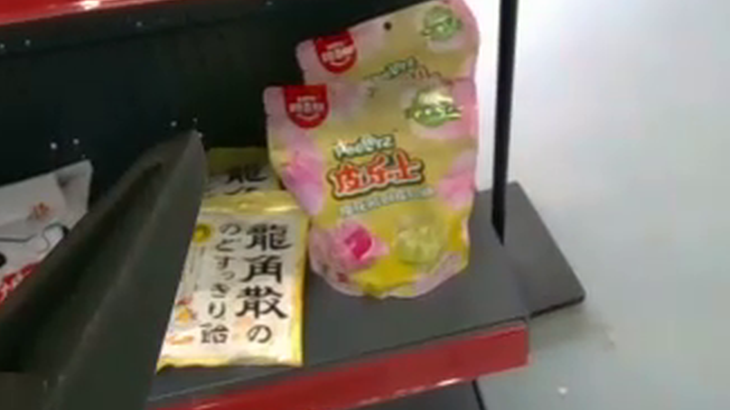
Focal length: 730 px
(1) What is the depth value of the surface at x=630, y=366?
Solution: 119.0 centimetres
(2) what is distance of the surface at x=171, y=373 to the camera
Solution: 64.8 centimetres
(3) distance from the surface at x=363, y=402 to the surface at x=693, y=34?
Solution: 147.1 centimetres
(4) Where along the depth axis is the surface at x=25, y=198, counting from the camera?
Solution: 73.3 centimetres
